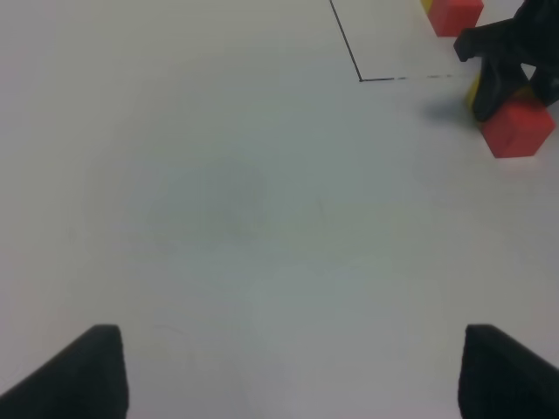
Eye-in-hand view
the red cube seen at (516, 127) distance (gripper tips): 40 cm
